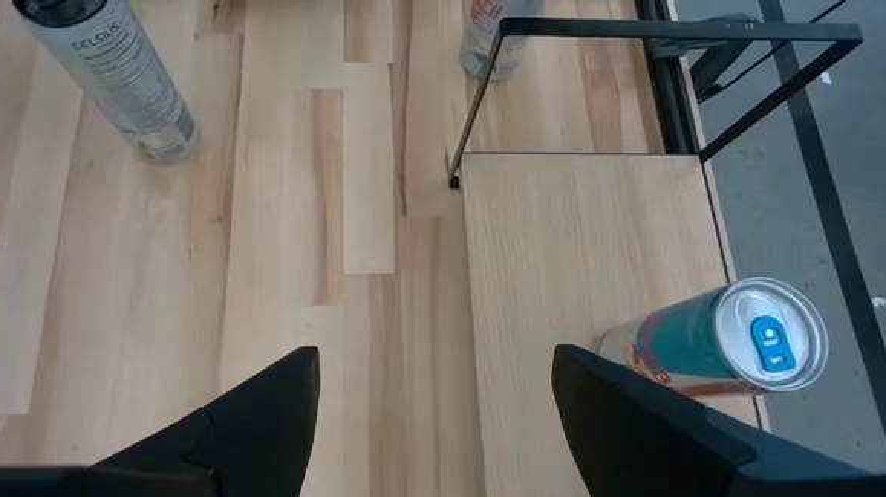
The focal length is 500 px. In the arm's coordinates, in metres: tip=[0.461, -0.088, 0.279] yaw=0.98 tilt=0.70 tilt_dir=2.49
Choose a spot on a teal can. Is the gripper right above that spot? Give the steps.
Teal can: pixel (738, 344)
Where the gripper would land: (392, 425)
Gap right in the image ~ 0.149 m
Gap up in the image ~ 0.027 m
Image right, in the arm's axes = (cos(yaw), sin(yaw)) = (cos(0.98), sin(0.98)) = (0.557, 0.830)
Image up, in the arm's axes = (-sin(yaw), cos(yaw)) = (-0.830, 0.557)
Move = gap right * image right + gap up * image up = 0.149 * (0.557, 0.830) + 0.027 * (-0.830, 0.557) = (0.061, 0.139) m
Goal = tip + move = (0.461, -0.088) + (0.061, 0.139) = (0.522, 0.051) m
Length of the move = sqrt(0.061**2 + 0.139**2) = 0.152 m
Lined up (within 0.02 m)? 0.152 >= 0.02, so no
